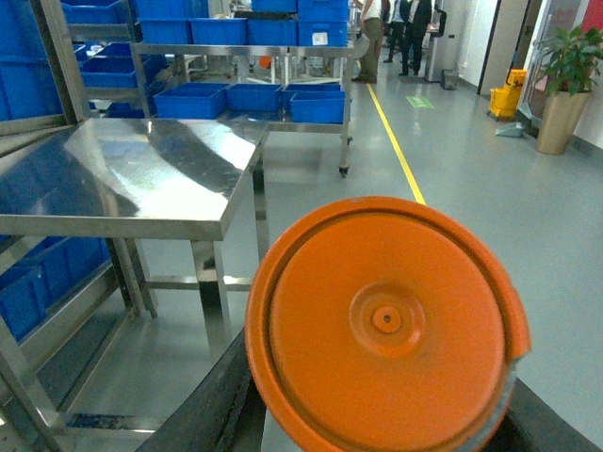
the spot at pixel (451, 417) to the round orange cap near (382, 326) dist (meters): 0.02
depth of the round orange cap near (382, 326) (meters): 0.07
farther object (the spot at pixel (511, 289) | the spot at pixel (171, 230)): spot at pixel (171, 230)
